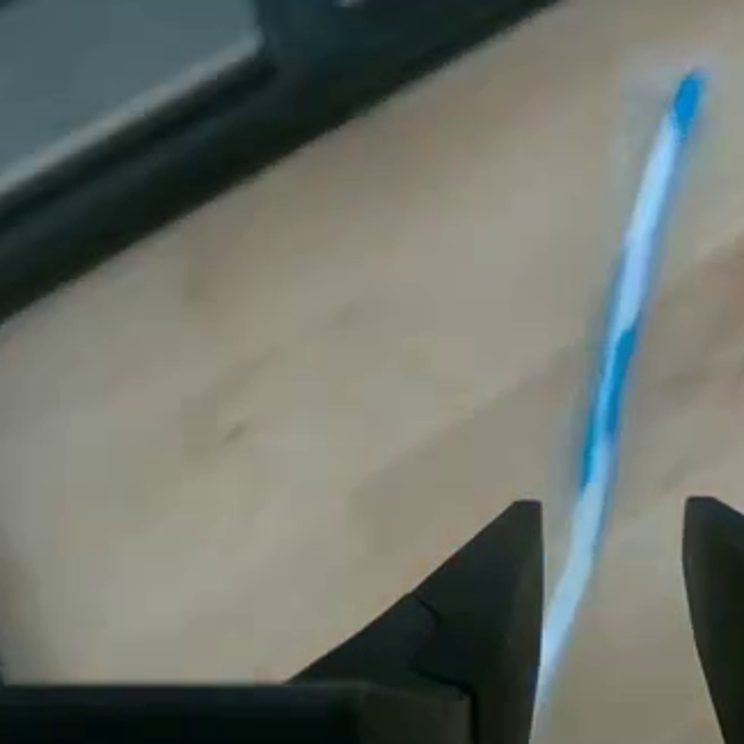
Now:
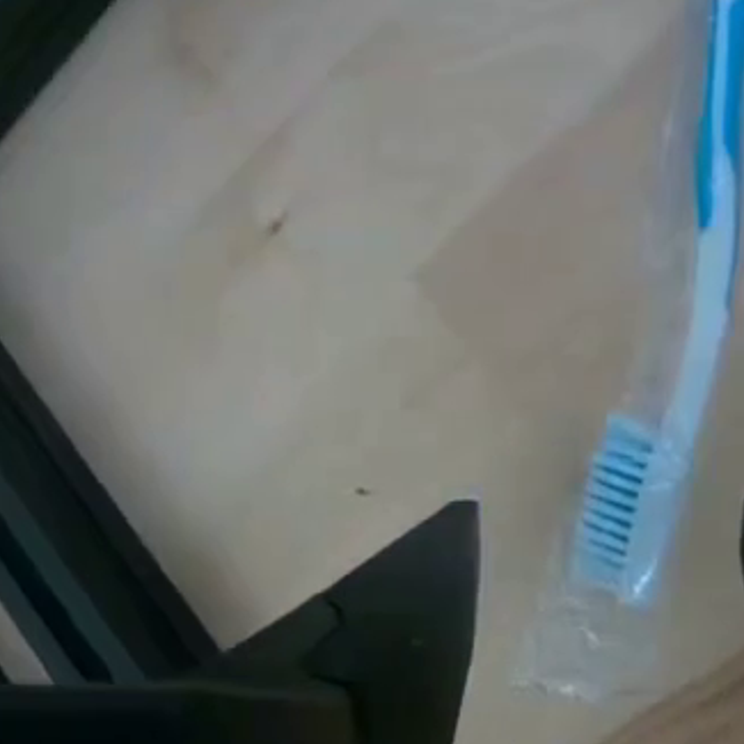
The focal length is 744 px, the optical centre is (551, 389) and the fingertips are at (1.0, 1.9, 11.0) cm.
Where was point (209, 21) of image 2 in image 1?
[231, 264]
